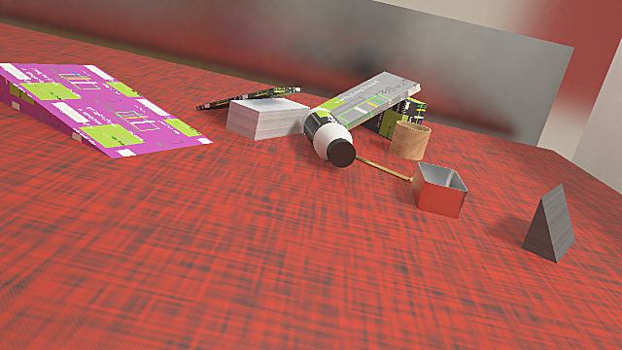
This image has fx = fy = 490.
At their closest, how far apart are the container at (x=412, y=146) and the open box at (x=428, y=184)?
11.6 cm
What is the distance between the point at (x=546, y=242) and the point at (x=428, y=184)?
11.6 cm
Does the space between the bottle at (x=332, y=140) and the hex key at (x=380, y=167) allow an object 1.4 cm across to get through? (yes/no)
yes
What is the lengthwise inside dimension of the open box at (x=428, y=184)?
7.1 cm
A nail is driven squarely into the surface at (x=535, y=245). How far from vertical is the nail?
90°
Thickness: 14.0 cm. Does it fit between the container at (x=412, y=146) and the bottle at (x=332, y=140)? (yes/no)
no
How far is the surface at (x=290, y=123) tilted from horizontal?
90°
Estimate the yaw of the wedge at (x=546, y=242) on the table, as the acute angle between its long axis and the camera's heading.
34°
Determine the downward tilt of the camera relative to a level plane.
19°
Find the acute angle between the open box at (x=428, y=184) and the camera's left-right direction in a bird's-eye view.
84°
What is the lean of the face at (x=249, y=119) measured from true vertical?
0°
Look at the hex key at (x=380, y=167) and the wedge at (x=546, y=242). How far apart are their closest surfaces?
14.1 cm
